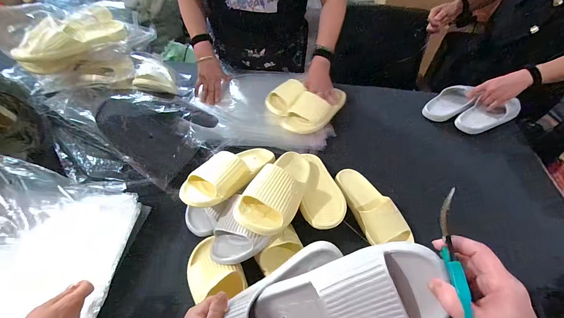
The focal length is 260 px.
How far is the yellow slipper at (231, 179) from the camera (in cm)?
59.4
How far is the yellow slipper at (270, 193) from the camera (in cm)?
55.0
